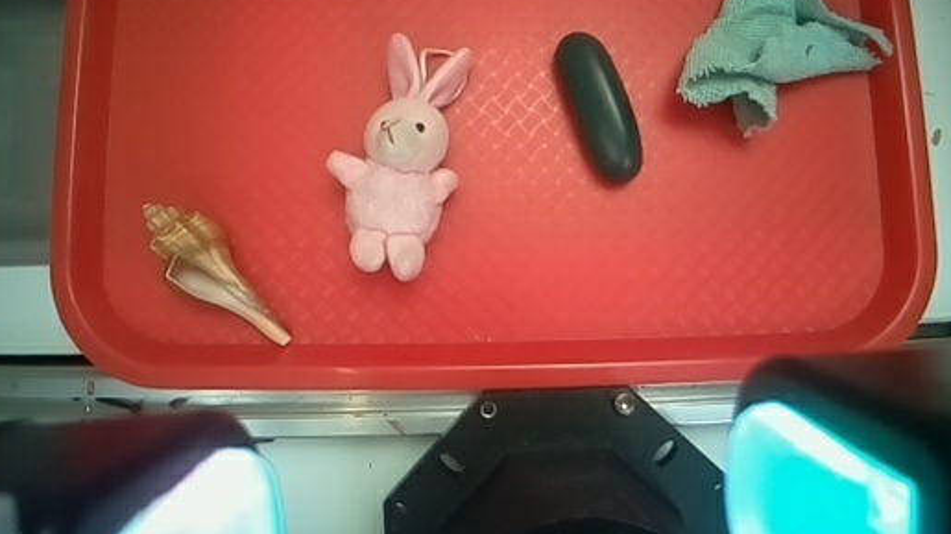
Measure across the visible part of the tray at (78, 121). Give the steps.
True size: about 43.4 cm
Opposite edges: (62, 90), (917, 69)
Size in pixels = sqrt((917 - 62)^2 + (90 - 69)^2) = 855 px
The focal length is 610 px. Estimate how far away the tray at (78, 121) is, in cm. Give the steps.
Depth = focal length * true size / size in pixels = 610 * 43.4 / 855 = 31.0 cm
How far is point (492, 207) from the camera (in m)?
0.305
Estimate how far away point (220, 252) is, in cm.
28.4
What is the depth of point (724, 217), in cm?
30.6
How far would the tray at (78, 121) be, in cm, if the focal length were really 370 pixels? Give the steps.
Depth = focal length * true size / size in pixels = 370 * 43.4 / 855 = 18.8 cm
